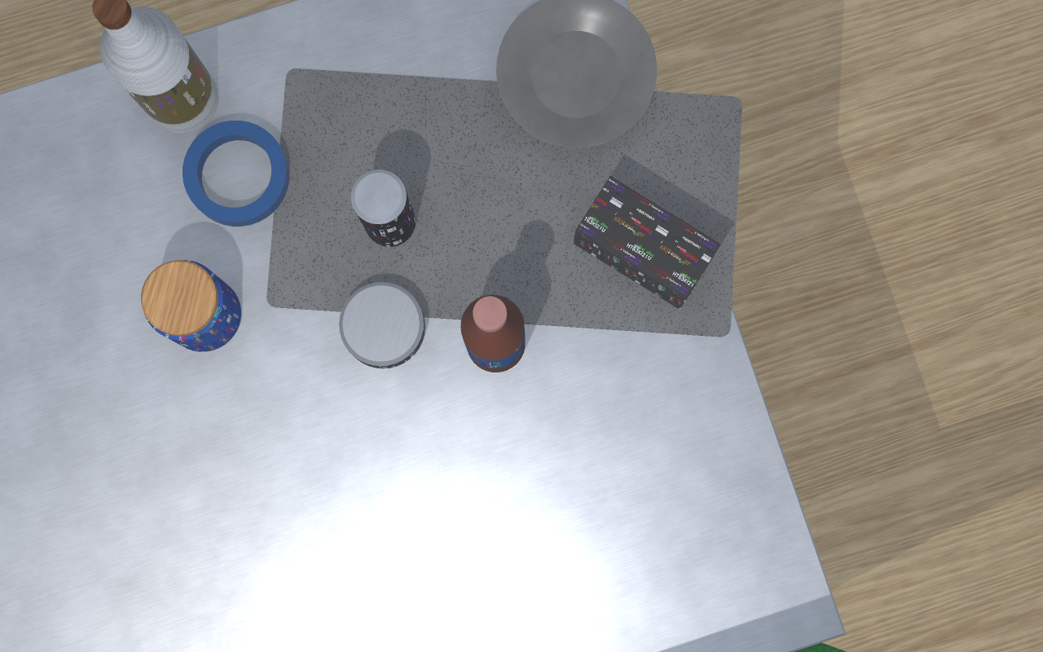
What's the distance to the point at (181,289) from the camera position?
1.59 m
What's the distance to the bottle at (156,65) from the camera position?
1.54 m
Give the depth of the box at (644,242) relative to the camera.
1.65 m
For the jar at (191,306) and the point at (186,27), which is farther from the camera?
the point at (186,27)
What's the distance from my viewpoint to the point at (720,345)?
1.71 m
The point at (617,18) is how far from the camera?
1.74 m
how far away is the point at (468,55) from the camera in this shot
1.75 m
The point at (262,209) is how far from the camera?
1.71 m
